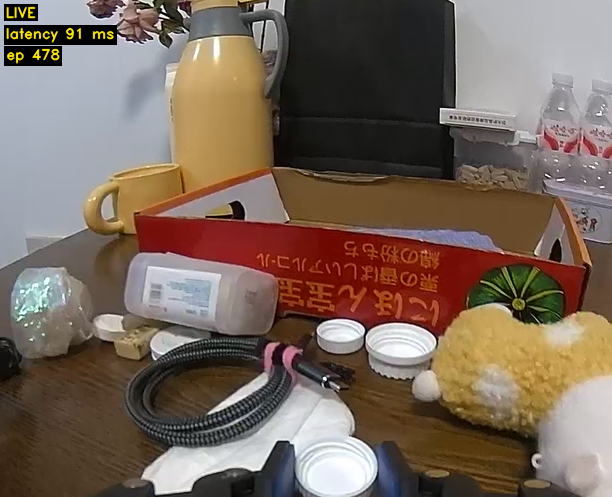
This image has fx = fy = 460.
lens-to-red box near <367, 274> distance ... 28.5 cm.
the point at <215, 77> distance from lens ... 57.1 cm.
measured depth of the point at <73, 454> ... 19.4 cm.
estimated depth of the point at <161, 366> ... 25.1 cm.
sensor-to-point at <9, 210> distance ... 129.9 cm.
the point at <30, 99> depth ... 111.0 cm.
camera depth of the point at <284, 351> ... 23.0 cm.
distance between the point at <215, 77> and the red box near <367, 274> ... 40.7 cm.
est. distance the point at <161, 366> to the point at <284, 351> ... 7.7 cm.
